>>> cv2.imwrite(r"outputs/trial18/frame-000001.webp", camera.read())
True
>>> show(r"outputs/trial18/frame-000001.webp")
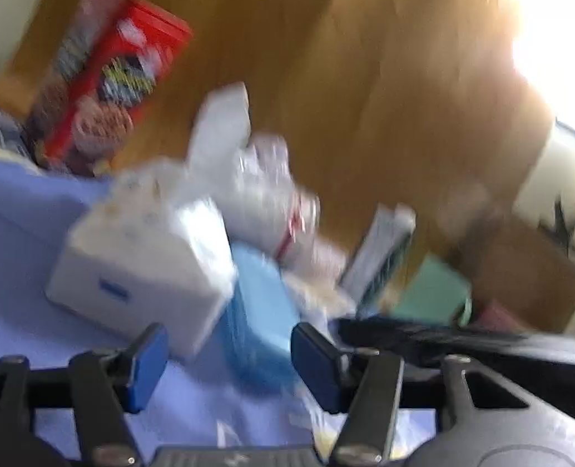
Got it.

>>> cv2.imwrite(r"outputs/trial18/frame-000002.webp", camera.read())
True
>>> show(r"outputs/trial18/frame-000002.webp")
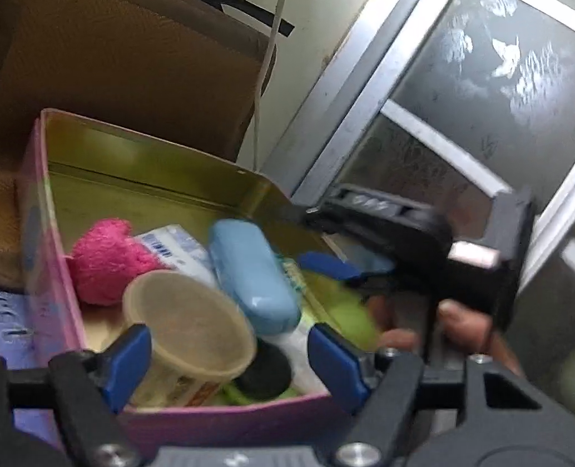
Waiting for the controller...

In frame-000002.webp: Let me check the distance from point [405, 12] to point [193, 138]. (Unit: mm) 366 millimeters
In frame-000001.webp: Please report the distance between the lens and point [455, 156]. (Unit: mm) 553 millimeters
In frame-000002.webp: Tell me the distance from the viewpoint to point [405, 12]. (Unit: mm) 534 millimeters
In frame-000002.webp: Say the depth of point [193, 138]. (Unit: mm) 469 millimeters
